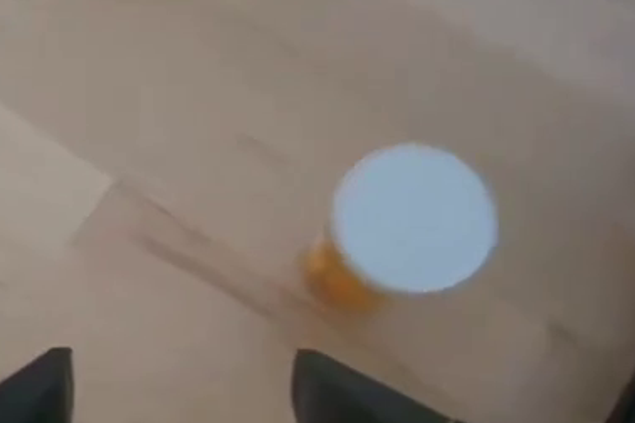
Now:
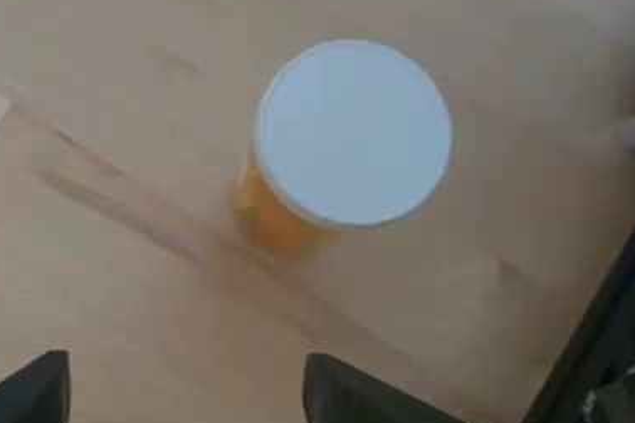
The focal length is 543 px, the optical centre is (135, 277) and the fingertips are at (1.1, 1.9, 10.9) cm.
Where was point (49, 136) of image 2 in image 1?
[147, 208]
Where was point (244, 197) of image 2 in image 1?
[316, 263]
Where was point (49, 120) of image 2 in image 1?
[148, 193]
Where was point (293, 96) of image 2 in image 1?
[363, 190]
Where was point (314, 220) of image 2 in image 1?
[375, 285]
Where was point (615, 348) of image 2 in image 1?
out of view
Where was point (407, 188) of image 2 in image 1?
[456, 263]
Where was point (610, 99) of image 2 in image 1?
out of view
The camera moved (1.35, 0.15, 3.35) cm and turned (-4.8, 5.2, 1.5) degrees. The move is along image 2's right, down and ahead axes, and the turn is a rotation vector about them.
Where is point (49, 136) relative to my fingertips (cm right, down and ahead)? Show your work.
In image 1: (147, 208)
Lens distortion: small
Corrected for the turn = (147, 208) rotated by (4.8, -5.2, -1.5) degrees = (95, 161)
Disparity in x = 95 - 49 = 46 px
Pixels from centre = 95 - 135 = -40 px
Depth = (focal length × move right - pixels from centre × move ahead) / disparity = (543 × 1.35 - (-40) × 3.35) / 46 = (733.05 - (-134)) / 46 = 867.05 / 46 = 18.8 cm
Right of the camera = (x - centre x) × depth / focal length = (49 - 135) × 18.8 / 543 = -3.0 cm
Down from the camera = (y - centre y) × depth / focal length = (136 - 277) × 18.8 / 543 = -4.9 cm
Offset = (right, down, depth) - fingertips = (-3.0, -4.9, 18.8) - (1.1, 1.9, 10.9) = (-4.1, -6.8, 7.9) cm
If I closed now, would that point be between the fingertips? no
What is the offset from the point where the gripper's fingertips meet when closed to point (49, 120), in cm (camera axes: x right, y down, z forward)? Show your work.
In image 1: (148, 193)
Lens distortion: small
Corrected for the turn = (148, 193) rotated by (4.8, -5.2, -1.5) degrees = (96, 146)
Disparity in x = 96 - 49 = 47 px
Pixels from centre = 96 - 135 = -39 px
Depth = (focal length × move right - pixels from centre × move ahead) / disparity = (543 × 1.35 - (-39) × 3.35) / 47 = (733.05 - (-130.65)) / 47 = 863.7 / 47 = 18.4 cm
Right of the camera = (x - centre x) × depth / focal length = (49 - 135) × 18.4 / 543 = -2.9 cm
Down from the camera = (y - centre y) × depth / focal length = (120 - 277) × 18.4 / 543 = -5.3 cm
Offset = (right, down, depth) - fingertips = (-2.9, -5.3, 18.4) - (1.1, 1.9, 10.9) = (-4.0, -7.2, 7.5) cm
If I closed now, would that point be between the fingertips? no
